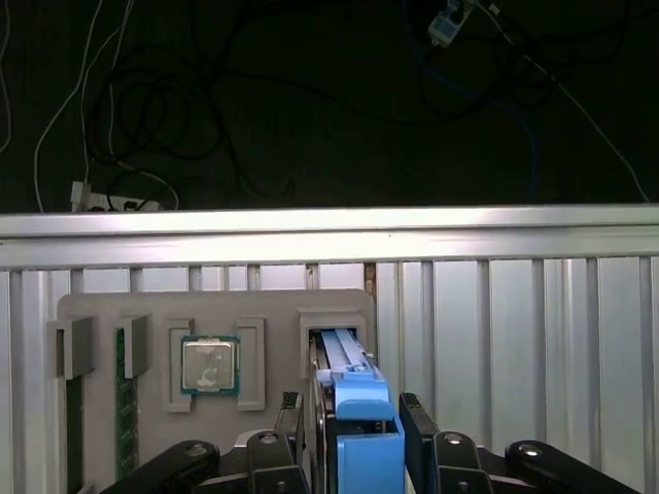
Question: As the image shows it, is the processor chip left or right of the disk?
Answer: Left

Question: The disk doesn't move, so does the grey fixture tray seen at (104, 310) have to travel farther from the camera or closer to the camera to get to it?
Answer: Closer

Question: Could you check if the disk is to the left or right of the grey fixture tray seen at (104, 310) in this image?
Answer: Right

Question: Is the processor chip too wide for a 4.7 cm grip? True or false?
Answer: False

